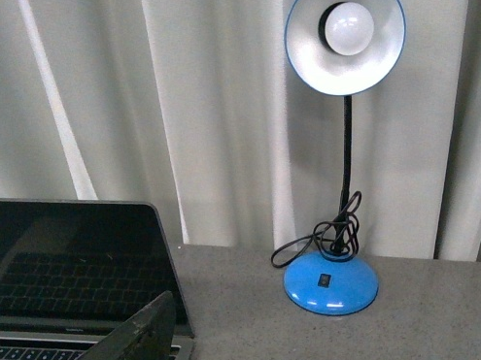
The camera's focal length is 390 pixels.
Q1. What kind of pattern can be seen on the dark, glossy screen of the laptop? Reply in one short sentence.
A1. It shows a reflection of a grid of keyboard keys.

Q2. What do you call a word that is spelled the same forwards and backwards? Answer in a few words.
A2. A palindrome

Q3. What depth does the camera see the white bulb seen at (345, 29) at? Give it in cm. Round it. Tell me briefly.
A3. Depth: 37 cm.

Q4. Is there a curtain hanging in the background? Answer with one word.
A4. Yes

Q5. For alignment with the white bulb seen at (345, 29), how should the TCP move across and up or down in its own frame? Give it in cm. Round it. Answer in a sentence.
A5. You'd go 4 cm right and 4 cm up.

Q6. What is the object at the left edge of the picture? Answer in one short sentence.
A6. It is an open laptop.

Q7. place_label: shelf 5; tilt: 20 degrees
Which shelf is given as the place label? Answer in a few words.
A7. Shelf 5

